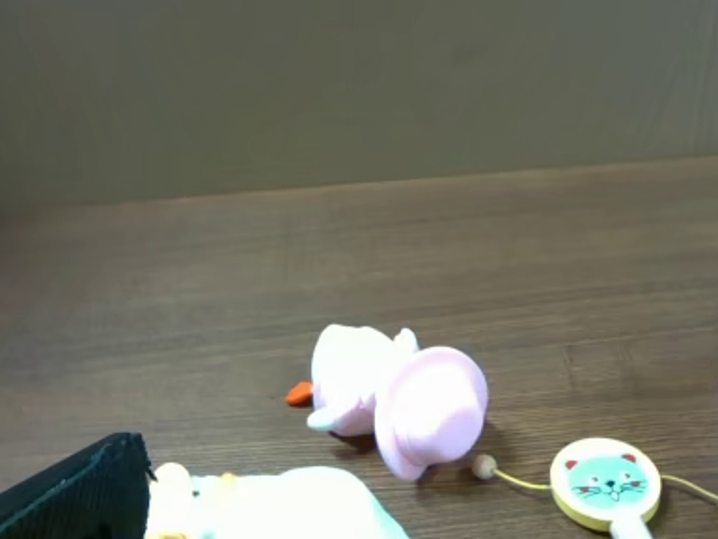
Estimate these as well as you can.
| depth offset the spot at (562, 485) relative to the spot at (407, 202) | -0.300 metres |
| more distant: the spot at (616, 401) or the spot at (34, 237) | the spot at (34, 237) |
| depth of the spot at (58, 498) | 0.081 metres |
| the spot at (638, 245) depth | 0.455 metres |
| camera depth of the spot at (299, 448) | 0.335 metres |
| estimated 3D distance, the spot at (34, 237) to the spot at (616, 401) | 0.546 metres |
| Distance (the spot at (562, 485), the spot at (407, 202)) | 0.346 metres |
